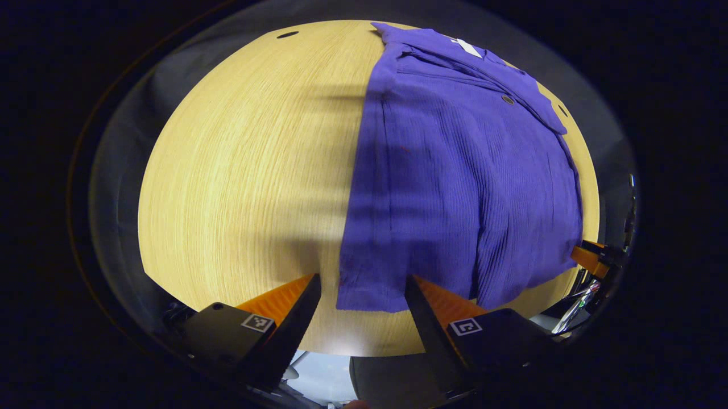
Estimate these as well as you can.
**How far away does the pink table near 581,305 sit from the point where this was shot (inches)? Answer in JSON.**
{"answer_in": null}

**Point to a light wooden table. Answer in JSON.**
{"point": [244, 170]}

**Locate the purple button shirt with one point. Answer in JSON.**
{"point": [455, 170]}

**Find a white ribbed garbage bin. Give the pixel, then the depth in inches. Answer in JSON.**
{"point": null, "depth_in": null}

